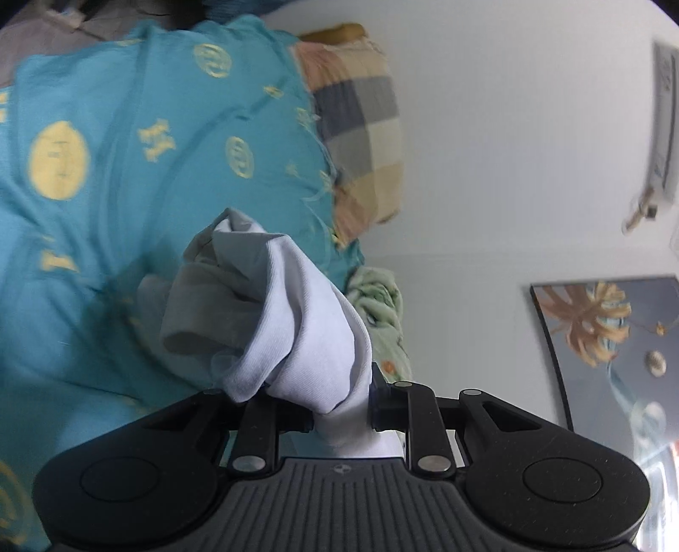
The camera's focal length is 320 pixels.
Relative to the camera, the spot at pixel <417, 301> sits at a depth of 138 cm.
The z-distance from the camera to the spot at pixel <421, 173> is 127 cm.
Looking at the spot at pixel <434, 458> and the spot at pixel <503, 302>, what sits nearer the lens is the spot at pixel <434, 458>.
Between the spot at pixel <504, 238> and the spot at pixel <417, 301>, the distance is 58 cm.
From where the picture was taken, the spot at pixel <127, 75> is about 22 cm away.
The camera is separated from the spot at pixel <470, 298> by 131 cm.
